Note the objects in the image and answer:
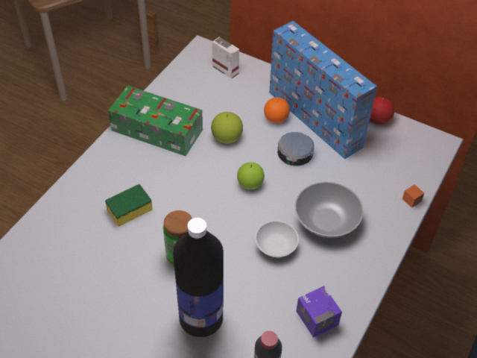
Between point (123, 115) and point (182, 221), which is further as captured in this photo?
point (123, 115)

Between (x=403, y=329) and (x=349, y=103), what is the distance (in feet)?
3.202

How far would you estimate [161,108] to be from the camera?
169.0cm

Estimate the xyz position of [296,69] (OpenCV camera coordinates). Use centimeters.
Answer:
(13.6, -25.7, 167.7)

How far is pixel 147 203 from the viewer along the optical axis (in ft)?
5.104

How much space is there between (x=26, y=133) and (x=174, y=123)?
128.3 cm

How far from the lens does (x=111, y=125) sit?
1721 mm

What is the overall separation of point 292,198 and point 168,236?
1.104ft

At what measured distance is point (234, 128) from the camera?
1.670 metres

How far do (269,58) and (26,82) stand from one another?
122.4 centimetres

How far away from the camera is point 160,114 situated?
66.03 inches

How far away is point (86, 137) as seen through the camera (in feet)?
9.013

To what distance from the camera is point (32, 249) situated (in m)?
1.515

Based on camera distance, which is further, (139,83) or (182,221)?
(139,83)

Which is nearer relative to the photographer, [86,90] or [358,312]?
[358,312]

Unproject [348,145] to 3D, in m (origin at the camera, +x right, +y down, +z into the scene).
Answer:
(0.255, -0.077, 1.658)

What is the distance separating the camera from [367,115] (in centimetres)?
162.3

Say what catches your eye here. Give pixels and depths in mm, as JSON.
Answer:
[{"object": "bowl", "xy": [276, 239], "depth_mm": 1538}, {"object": "can", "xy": [295, 148], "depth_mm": 1664}]
